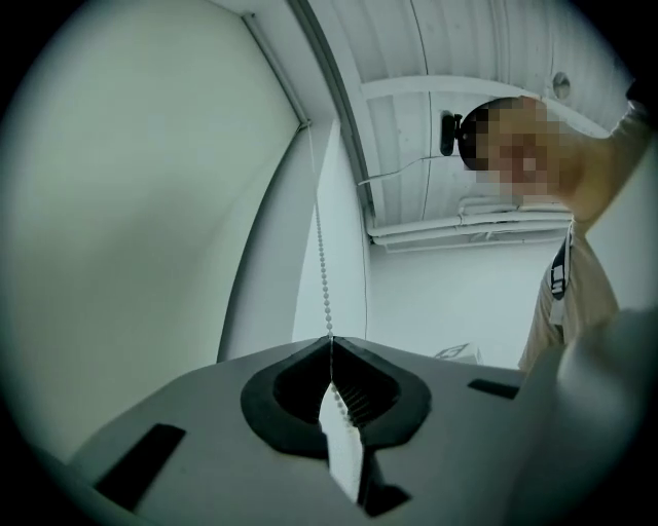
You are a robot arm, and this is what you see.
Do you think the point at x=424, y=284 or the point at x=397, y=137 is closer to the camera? The point at x=397, y=137.
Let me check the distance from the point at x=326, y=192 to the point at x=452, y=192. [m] Around 1.81 meters, point to point.
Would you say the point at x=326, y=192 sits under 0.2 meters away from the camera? No
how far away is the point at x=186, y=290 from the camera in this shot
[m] Depth: 0.22 meters.
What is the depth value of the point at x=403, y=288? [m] Its depth is about 1.67 meters.
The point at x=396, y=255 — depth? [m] Approximately 1.88 meters.
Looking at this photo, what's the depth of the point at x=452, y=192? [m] 1.41 meters from the camera.
